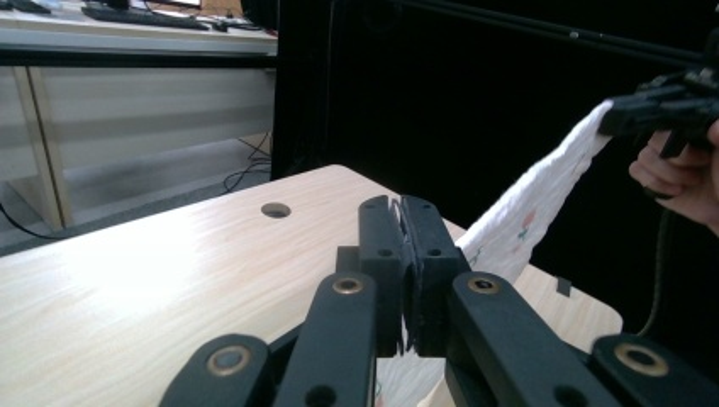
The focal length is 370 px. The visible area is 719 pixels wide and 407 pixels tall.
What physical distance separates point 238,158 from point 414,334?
2.31m

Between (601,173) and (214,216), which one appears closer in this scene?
(214,216)

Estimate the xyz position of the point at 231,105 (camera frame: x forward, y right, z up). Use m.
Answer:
(1.765, -0.617, 0.470)

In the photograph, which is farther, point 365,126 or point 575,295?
point 365,126

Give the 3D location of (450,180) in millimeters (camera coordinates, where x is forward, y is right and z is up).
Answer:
(1329, 326, 84)

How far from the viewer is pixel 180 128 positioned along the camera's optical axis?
161.3 centimetres

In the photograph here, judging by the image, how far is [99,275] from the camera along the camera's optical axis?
0.43m

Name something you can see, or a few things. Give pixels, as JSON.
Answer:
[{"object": "cloth", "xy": [516, 229]}]

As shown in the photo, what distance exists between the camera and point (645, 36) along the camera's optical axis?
89.5 cm

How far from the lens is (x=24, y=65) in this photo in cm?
100.3

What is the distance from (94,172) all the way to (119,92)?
2.032 ft

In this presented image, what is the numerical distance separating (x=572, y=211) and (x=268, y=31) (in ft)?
5.01

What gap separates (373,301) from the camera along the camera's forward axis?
6.7 cm

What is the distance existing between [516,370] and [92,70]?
161.5cm

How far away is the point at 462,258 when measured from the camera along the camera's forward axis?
8.3 centimetres

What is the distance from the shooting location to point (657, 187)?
0.34m

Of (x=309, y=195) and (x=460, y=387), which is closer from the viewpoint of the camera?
(x=460, y=387)

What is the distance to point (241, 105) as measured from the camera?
181.0 centimetres
